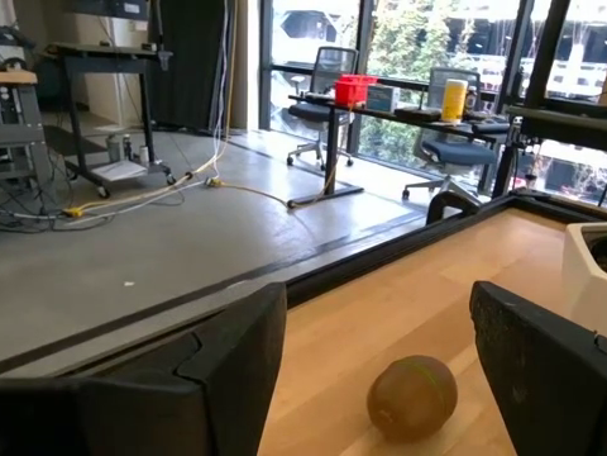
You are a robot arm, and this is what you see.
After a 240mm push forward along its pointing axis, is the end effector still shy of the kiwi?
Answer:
No.
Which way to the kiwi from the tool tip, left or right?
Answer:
Right.
